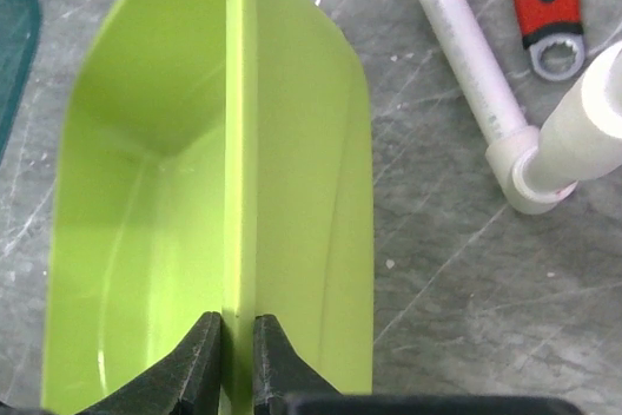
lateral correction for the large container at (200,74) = left
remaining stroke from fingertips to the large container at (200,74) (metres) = 0.17
